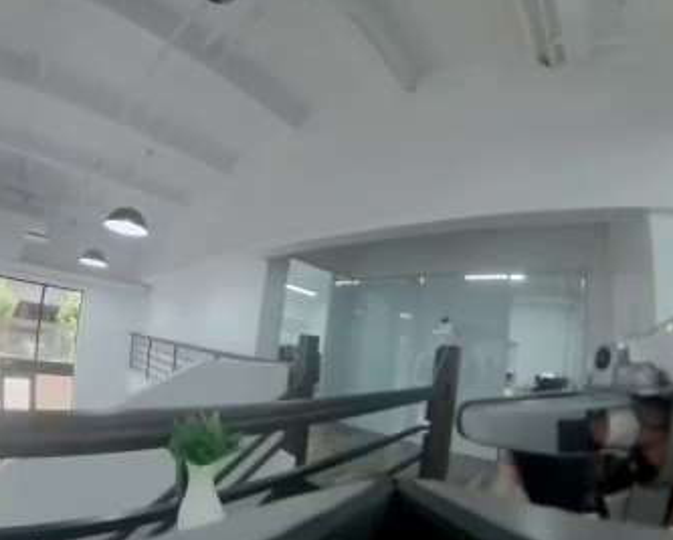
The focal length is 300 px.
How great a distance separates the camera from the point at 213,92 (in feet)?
11.08

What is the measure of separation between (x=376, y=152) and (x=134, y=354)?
696.3cm

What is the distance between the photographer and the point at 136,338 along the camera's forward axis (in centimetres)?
652.5

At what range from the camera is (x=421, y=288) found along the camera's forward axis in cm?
451.2

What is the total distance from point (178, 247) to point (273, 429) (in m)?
5.39

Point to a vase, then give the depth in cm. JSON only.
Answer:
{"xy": [197, 478], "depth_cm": 50.8}

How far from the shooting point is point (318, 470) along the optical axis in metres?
0.94

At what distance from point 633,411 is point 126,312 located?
27.413 feet

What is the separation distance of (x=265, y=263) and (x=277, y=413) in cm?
327.7

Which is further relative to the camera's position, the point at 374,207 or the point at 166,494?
the point at 374,207

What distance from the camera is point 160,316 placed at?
19.490 feet

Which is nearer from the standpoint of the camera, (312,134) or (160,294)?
(312,134)

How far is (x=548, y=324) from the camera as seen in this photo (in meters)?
3.36

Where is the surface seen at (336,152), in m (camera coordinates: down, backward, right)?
(-1.226, -3.193, -0.016)

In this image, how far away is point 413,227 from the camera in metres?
2.39

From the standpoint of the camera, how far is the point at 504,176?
1.96 meters

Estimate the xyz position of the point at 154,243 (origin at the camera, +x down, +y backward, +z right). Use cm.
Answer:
(-68.1, -649.7, -401.5)

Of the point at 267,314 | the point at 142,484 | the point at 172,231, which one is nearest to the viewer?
the point at 142,484
